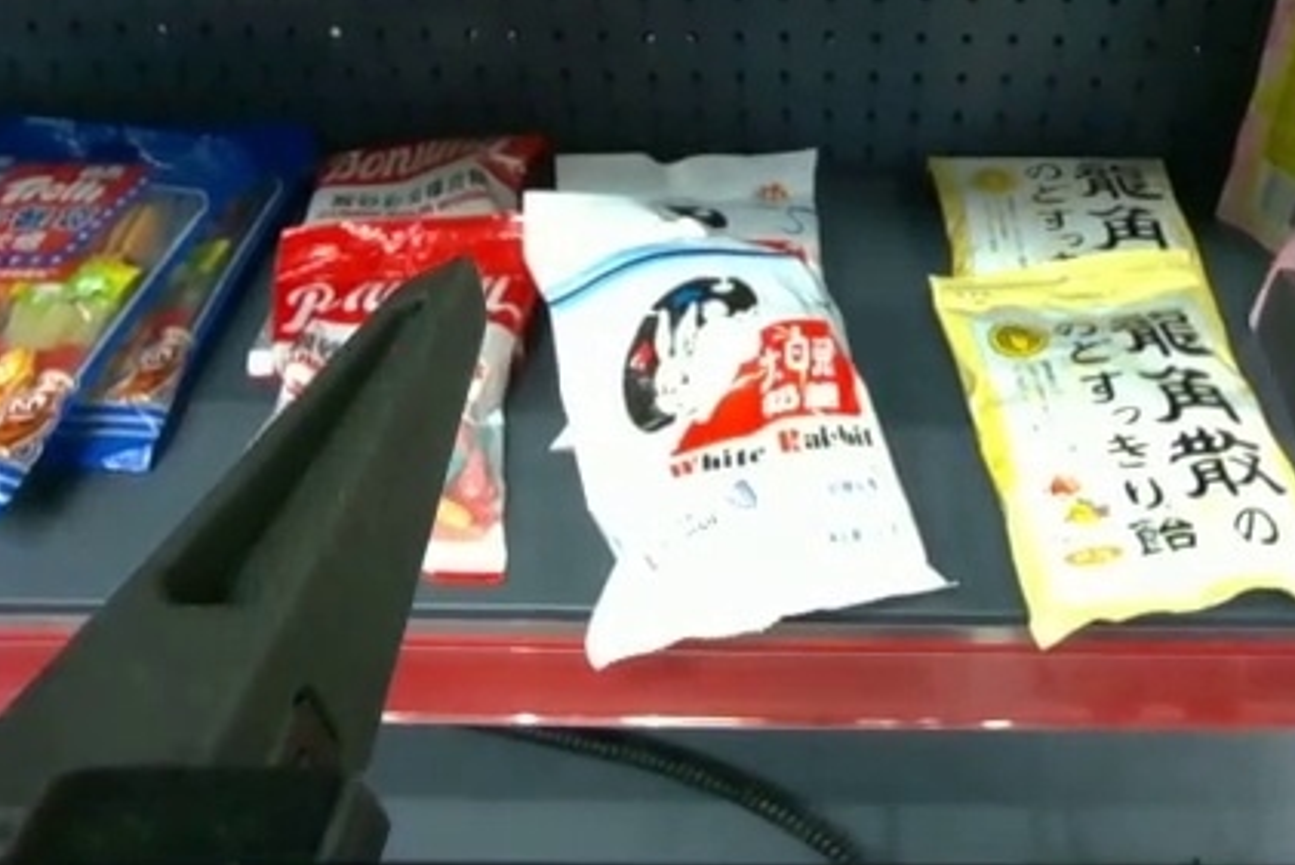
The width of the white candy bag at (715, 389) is 10.6 cm.
